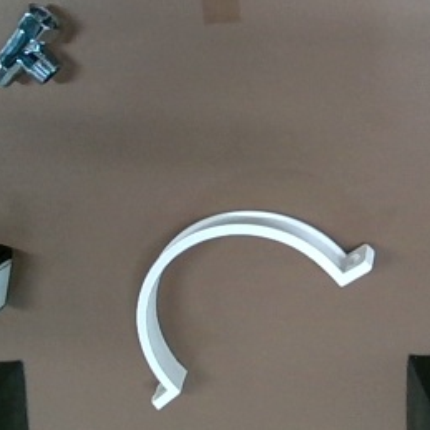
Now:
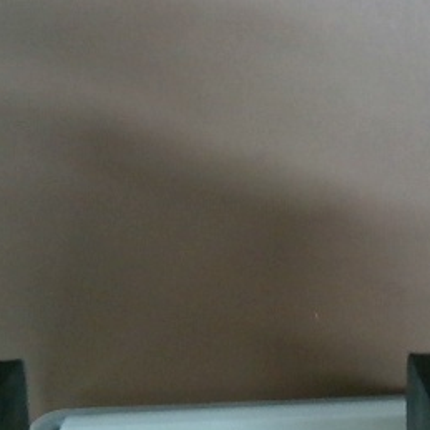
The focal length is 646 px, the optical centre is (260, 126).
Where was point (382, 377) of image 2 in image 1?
out of view
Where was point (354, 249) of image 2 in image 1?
out of view
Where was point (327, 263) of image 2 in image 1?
out of view
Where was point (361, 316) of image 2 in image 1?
out of view
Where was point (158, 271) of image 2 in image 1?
out of view
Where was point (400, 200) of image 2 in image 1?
out of view
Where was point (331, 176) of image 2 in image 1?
out of view
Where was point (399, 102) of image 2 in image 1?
out of view
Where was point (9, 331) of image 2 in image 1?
out of view
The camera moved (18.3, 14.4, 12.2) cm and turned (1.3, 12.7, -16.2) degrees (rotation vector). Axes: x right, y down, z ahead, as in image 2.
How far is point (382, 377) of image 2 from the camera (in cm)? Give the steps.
Match in image 1: out of view, so can't triangulate
Estimated depth ≈ 36.3 cm
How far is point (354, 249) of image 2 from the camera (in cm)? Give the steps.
Match in image 1: out of view, so can't triangulate
Estimated depth ≈ 34.5 cm
